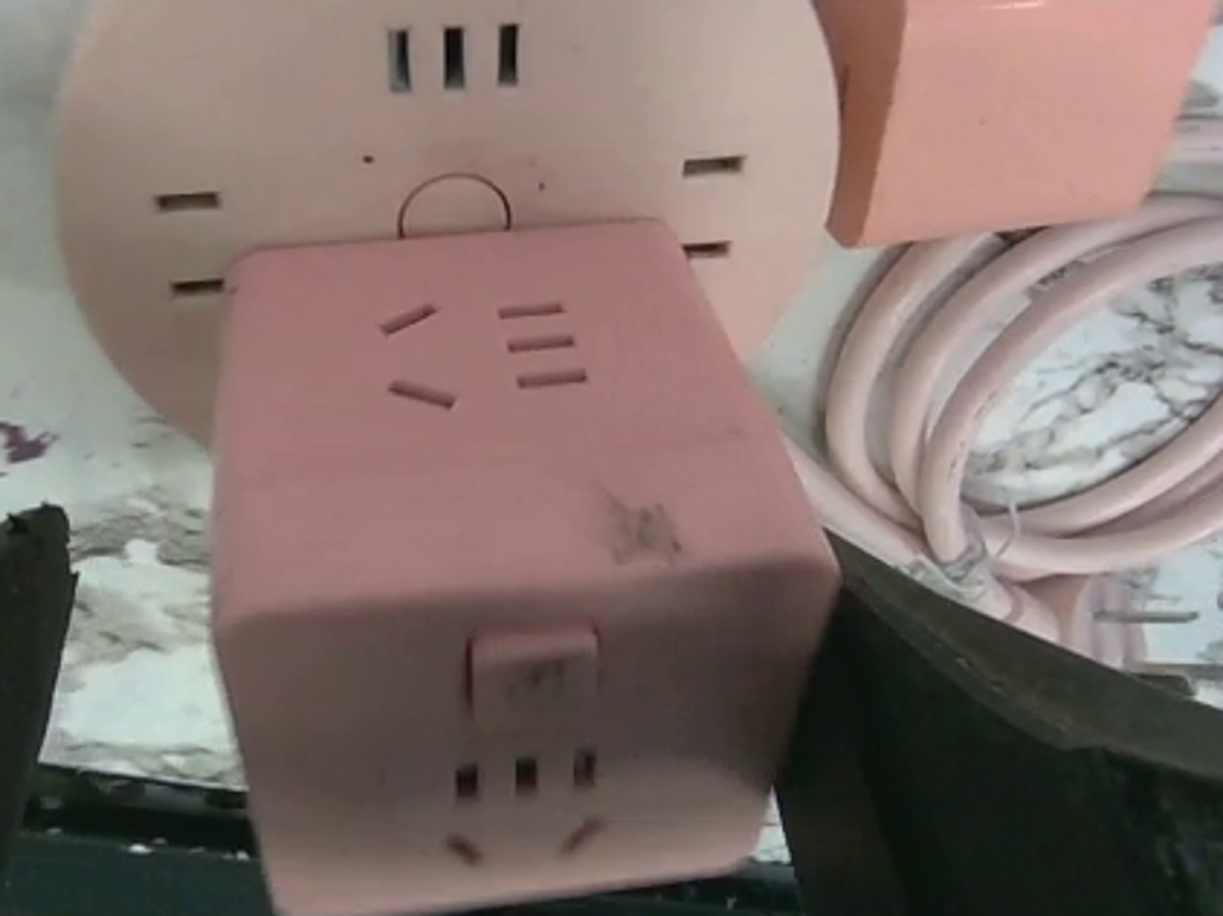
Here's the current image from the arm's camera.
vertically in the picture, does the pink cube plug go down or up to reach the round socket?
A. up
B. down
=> A
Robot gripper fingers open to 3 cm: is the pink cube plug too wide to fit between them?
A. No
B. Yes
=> B
